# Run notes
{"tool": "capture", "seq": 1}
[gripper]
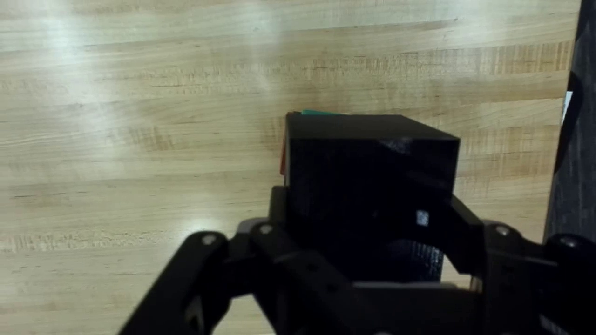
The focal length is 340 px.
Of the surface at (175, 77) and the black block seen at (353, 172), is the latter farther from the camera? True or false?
False.

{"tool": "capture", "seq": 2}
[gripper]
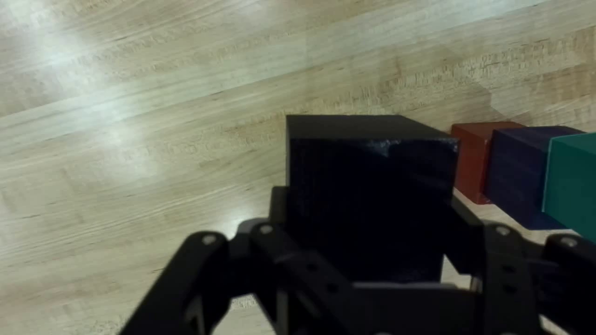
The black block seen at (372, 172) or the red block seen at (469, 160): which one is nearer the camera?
Looks like the black block.

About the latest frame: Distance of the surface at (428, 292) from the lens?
Looks like 9.3 centimeters.

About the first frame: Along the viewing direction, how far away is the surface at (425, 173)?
That's 13.5 centimeters.

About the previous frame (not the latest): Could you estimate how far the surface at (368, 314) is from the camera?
The surface at (368, 314) sits about 7.4 centimeters away.

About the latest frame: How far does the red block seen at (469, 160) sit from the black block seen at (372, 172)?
15.7 centimeters or so.

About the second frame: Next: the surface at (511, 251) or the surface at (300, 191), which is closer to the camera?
The surface at (511, 251), I think.

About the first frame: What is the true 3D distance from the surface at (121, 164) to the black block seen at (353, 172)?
Looks like 29.7 centimeters.

